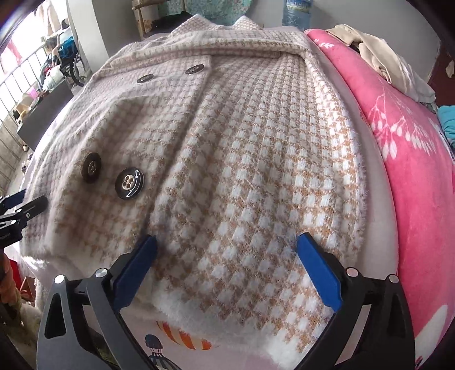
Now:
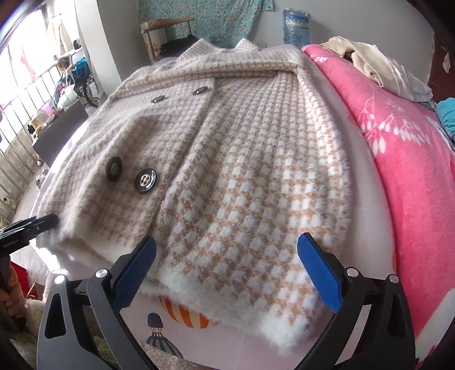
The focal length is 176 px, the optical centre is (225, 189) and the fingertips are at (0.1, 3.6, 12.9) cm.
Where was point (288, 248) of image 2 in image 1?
[298, 268]
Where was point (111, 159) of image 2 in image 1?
[87, 156]
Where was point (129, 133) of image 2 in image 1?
[109, 120]
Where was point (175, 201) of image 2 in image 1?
[167, 215]
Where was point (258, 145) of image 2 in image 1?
[265, 141]
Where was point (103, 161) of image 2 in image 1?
[79, 159]
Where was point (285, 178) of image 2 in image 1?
[297, 185]
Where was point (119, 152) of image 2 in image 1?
[98, 146]
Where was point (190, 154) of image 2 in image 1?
[182, 149]
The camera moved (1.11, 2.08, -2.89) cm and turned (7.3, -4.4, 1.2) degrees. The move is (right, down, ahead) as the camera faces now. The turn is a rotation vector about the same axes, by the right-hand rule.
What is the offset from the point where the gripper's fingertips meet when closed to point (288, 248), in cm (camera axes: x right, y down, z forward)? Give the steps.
In image 1: (298, 268)
Lens distortion: too large to triangulate
Estimated depth: about 11.2 cm
Right of the camera: about 4.4 cm
Down from the camera: about 4.1 cm
Offset = (right, down, depth) - fingertips = (4.4, 4.1, 11.2) - (0.1, 3.6, 12.9) = (4.3, 0.5, -1.7) cm
Between the fingers? maybe
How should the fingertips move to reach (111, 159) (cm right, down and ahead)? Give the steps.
In image 1: (87, 156)
Lens distortion: significant, but it mostly cancels in the depth
Corrected for the turn = (87, 156) rotated by (-7.3, 4.4, -1.2) degrees = (109, 182)
Shift in y = 182 - 159 = 23 px
Pixels from centre = 182 - 189 = -7 px
Depth = (focal length * move down - pixels from centre * move ahead) / shift = (176 * 2.08 - (-7) * (-2.89)) / 23 = (366.08 - 20.23) / 23 = 345.85 / 23 = 15.0 cm
Right of the camera: about -11.7 cm
Down from the camera: about -3.0 cm
Offset = (right, down, depth) - fingertips = (-11.7, -3.0, 15.0) - (0.1, 3.6, 12.9) = (-11.8, -6.6, 2.1) cm
Between the fingers? no
